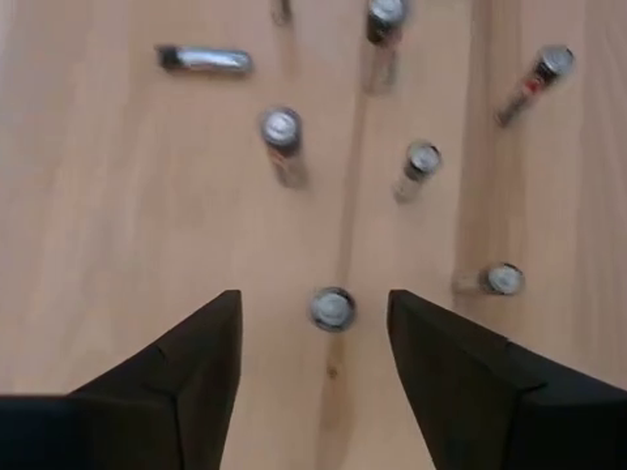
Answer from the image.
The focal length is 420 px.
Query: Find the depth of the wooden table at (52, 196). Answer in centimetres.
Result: 18.9 cm
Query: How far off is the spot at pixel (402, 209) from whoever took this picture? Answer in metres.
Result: 0.180 m
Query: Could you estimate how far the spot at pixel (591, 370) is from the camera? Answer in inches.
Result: 6.6 in
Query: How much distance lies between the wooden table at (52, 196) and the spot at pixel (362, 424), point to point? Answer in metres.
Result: 0.171 m
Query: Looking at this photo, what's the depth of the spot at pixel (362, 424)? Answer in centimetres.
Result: 16.8 cm
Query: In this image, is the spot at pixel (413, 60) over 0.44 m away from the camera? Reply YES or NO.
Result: NO
